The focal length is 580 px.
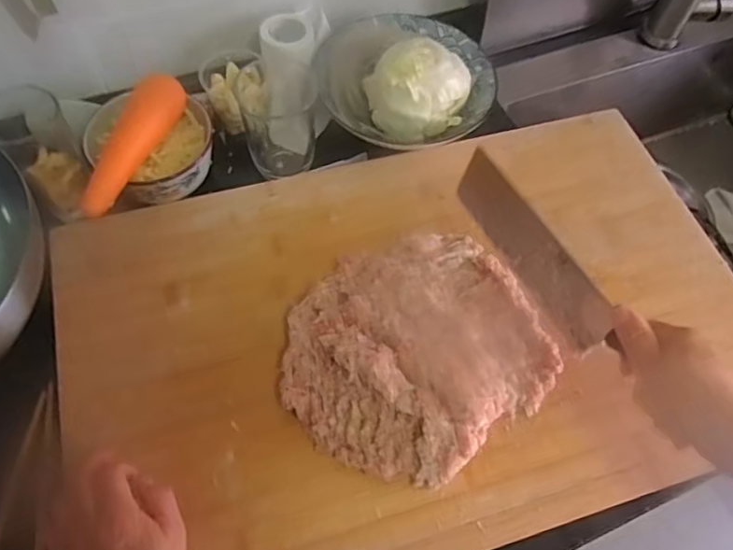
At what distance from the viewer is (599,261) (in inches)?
23.13

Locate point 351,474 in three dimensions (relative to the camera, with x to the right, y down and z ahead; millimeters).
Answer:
(-12, 164, 476)

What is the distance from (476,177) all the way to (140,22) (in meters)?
0.372

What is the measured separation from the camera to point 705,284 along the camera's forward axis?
1.905 feet

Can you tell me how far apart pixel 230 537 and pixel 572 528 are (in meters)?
0.277

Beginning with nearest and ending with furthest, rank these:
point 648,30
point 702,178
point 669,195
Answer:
1. point 669,195
2. point 648,30
3. point 702,178

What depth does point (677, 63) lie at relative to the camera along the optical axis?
90.7cm

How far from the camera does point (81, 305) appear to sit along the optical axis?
52.3 cm

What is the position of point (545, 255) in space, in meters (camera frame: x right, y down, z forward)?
(0.145, -0.016, 0.465)

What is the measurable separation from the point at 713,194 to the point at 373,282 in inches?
25.26

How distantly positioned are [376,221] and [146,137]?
0.788ft

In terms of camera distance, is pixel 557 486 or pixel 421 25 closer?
pixel 557 486

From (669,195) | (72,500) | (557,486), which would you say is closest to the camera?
(72,500)

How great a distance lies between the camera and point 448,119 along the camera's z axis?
0.605 m

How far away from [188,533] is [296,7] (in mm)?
530

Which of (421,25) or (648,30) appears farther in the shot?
(648,30)

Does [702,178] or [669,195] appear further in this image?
[702,178]

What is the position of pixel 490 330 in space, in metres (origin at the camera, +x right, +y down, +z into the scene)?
(0.114, 0.050, 0.529)

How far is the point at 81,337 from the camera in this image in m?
0.506

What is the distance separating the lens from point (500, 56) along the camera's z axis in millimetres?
807

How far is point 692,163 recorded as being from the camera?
3.127 feet

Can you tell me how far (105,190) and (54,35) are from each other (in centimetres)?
16.9

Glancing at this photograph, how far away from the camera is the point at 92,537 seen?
15.94 inches
